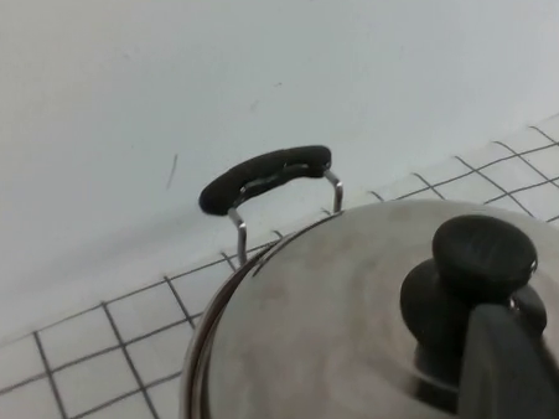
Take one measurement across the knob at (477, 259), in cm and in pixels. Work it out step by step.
Real span ≈ 3.5 cm
Opposite edges: (434, 259), (536, 259)
Span in pixels = 536 - 434 = 102 px
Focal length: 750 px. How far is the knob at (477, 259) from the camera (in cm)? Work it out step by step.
Distance from the camera = focal length × real span / span in pixels = 750 × 3.5 / 102 = 25.7 cm
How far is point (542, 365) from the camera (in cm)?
9.1
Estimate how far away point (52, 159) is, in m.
0.473
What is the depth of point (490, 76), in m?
0.650
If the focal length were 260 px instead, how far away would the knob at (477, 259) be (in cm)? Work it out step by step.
Distance from the camera = focal length × real span / span in pixels = 260 × 3.5 / 102 = 8.9 cm
